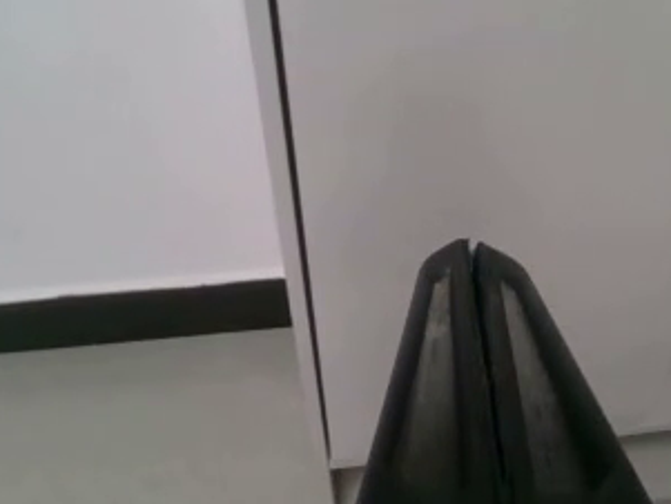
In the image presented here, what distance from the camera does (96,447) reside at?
23.16 inches

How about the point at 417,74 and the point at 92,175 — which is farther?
the point at 92,175

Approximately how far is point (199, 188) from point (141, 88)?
0.282 ft

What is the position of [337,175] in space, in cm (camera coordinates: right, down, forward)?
(0.1, -3.0, 28.9)

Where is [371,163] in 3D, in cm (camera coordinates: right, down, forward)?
(1.4, -3.4, 28.6)

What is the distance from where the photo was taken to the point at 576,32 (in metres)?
0.254

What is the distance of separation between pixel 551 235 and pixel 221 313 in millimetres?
372

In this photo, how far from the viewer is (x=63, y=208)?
0.567 metres

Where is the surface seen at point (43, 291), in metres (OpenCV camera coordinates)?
(-0.235, 0.032, 0.613)

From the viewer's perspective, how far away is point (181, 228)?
0.585 metres

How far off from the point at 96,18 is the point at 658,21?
35.2 centimetres

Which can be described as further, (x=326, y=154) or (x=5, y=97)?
(x=5, y=97)

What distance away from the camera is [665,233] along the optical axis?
322 mm

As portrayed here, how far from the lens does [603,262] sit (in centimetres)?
33.3

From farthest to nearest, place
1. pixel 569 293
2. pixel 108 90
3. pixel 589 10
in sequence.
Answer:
pixel 108 90
pixel 569 293
pixel 589 10

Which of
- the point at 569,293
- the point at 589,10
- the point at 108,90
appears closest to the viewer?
the point at 589,10

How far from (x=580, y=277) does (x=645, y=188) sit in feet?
0.182

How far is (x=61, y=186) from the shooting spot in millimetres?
554

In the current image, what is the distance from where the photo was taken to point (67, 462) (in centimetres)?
58.2

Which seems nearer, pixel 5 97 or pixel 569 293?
pixel 569 293

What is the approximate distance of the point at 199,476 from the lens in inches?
22.32

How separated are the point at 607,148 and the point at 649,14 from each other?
0.183ft

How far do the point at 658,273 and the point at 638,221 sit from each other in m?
0.040
